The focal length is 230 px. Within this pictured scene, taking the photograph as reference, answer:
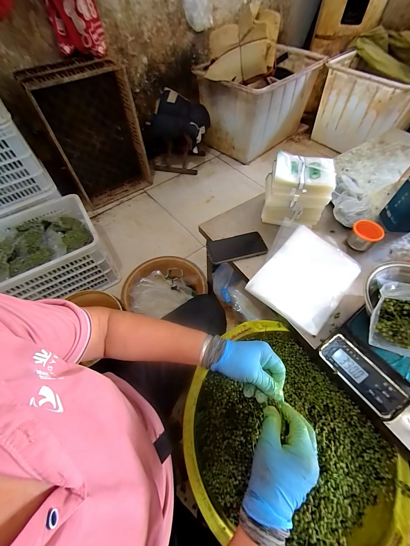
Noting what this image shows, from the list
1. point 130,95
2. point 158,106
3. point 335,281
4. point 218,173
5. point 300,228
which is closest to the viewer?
point 335,281

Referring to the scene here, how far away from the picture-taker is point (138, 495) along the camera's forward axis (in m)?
0.278

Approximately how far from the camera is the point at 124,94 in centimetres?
104.3

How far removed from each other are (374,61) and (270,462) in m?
2.474

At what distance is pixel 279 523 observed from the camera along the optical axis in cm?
25.1

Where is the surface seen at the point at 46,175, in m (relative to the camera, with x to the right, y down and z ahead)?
(-0.683, -0.419, 0.973)

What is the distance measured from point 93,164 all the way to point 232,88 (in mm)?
873

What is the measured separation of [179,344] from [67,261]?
26.50 inches

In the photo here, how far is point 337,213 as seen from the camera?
65.0cm

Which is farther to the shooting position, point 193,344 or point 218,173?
point 218,173

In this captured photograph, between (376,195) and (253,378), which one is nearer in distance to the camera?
(253,378)

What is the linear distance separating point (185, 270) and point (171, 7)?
1271 millimetres

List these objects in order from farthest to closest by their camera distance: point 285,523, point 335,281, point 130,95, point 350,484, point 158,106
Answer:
point 158,106
point 130,95
point 335,281
point 350,484
point 285,523

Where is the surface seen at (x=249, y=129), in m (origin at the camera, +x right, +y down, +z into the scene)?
(0.275, -0.876, 1.380)

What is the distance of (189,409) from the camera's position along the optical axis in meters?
0.452

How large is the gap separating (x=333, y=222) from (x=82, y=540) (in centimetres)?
79.2

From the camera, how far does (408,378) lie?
0.389 meters

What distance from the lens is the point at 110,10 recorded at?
0.962 metres

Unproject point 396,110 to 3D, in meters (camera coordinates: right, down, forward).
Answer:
(1.149, -0.976, 1.358)

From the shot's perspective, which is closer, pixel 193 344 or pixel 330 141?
pixel 193 344

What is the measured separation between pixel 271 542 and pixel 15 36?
5.353ft

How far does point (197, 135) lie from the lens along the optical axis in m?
1.294

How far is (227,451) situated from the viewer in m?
0.413
